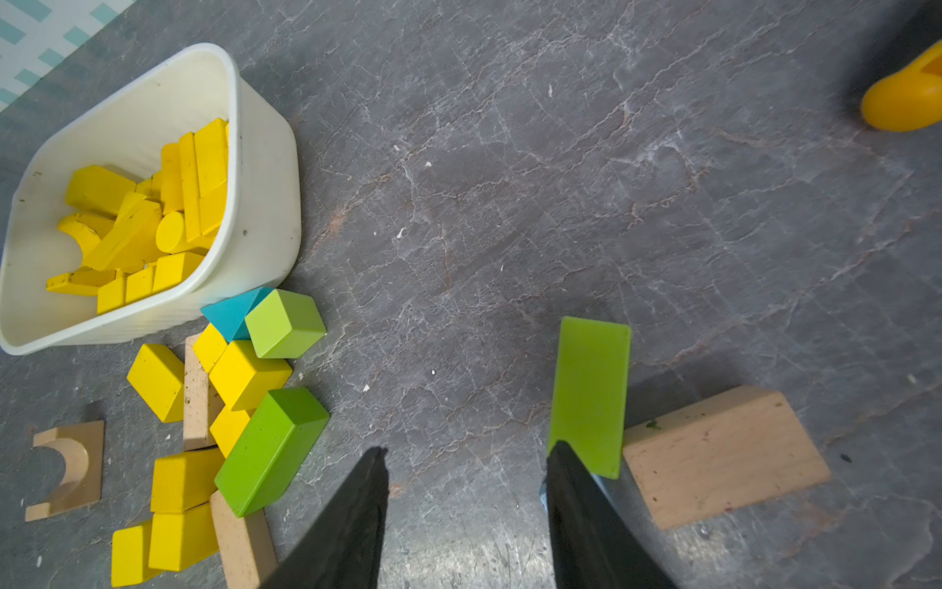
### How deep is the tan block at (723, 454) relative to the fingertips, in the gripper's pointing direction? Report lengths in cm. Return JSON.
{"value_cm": 2.1}

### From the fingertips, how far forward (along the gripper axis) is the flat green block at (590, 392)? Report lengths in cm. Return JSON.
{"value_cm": 4.5}

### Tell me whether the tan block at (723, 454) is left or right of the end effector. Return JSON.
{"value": "right"}

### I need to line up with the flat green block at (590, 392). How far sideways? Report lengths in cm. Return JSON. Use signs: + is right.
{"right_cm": 5.4}

